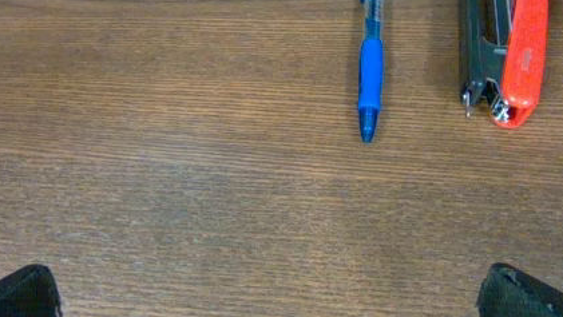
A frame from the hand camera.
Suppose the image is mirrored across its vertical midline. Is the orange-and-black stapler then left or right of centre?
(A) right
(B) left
(B)
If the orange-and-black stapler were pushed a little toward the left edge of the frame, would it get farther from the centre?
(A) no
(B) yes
(A)
